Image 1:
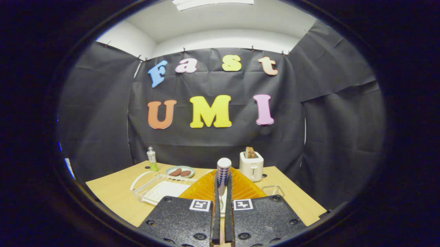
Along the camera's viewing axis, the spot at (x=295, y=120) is 896 mm out.
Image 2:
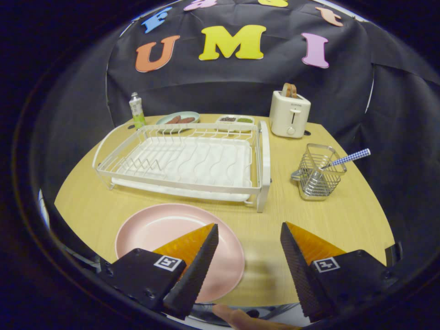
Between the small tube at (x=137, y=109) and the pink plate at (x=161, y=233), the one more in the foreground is the pink plate.
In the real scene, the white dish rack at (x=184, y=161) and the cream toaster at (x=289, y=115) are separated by 367 mm, point to point.
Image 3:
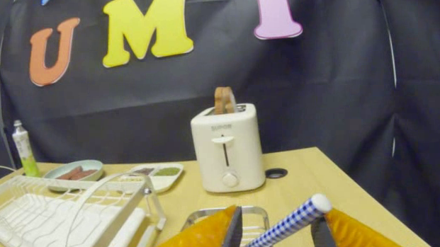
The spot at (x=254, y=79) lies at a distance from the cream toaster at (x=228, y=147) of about 399 mm.
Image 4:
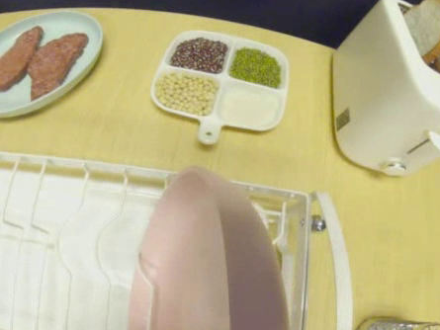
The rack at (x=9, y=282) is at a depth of 242 mm.
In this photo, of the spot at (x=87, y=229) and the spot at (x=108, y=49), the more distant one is the spot at (x=108, y=49).
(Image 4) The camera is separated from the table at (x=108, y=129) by 346 mm.
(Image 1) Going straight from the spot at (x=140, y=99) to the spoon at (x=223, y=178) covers 1215 mm.
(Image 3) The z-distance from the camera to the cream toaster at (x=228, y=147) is 386 mm.
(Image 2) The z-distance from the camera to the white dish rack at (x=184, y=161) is 382 mm.
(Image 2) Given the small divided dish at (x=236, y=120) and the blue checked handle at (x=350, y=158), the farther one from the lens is the small divided dish.
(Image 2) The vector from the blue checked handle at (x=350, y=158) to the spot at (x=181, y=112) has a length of 751 mm.
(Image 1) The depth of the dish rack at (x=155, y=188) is 371 mm.
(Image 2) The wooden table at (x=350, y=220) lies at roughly 192 mm from the camera.
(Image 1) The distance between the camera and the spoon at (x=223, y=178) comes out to 100 mm.
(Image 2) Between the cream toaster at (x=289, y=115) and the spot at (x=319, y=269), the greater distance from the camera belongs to the cream toaster at (x=289, y=115).
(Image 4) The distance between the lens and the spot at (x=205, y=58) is 414 mm.
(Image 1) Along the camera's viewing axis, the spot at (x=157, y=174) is 563 mm out.
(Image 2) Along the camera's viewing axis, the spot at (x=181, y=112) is 716 mm out.
